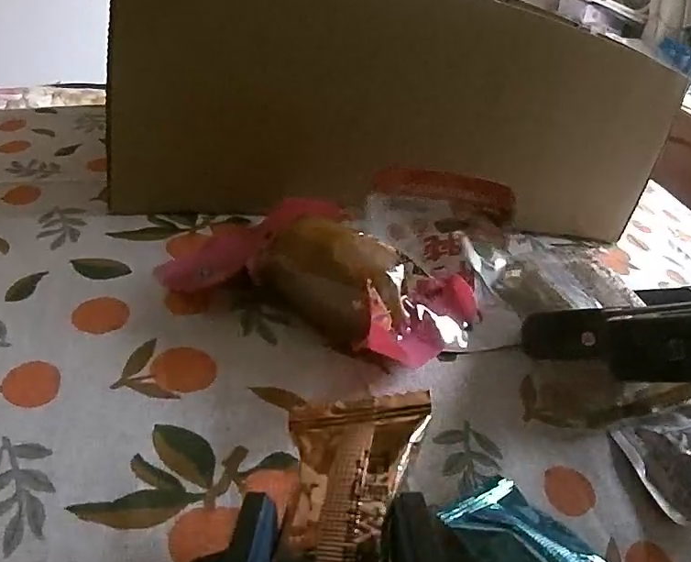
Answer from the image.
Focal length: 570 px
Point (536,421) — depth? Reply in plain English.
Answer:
From the lens, point (536,421) is about 19.1 cm away.
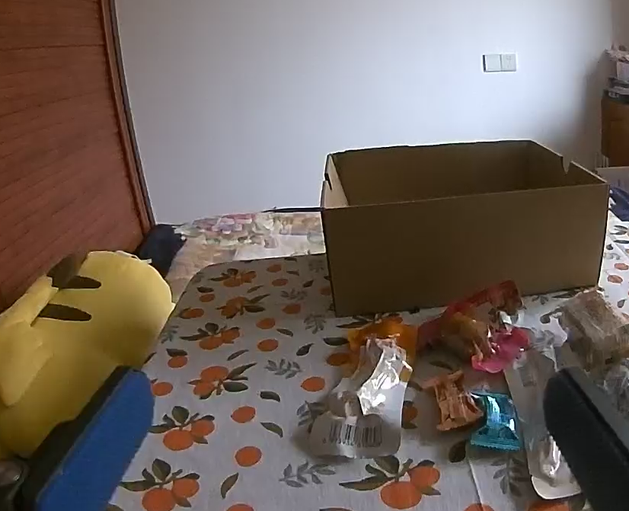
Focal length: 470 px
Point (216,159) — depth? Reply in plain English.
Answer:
From the lens, point (216,159) is about 229.1 cm away.
